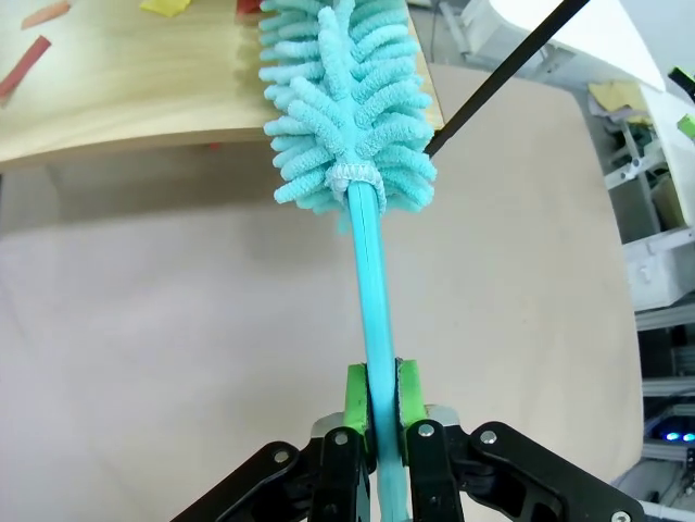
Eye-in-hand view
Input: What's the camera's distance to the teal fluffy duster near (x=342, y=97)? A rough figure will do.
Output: Roughly 13 centimeters.
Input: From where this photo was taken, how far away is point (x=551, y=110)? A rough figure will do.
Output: Roughly 51 centimeters.
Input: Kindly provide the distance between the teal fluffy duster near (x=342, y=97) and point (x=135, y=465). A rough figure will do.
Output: Roughly 33 centimeters.
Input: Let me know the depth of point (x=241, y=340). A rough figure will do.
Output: Roughly 33 centimeters.
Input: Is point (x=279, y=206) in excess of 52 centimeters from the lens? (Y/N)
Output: N.
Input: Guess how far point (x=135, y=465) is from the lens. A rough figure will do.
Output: Roughly 28 centimeters.
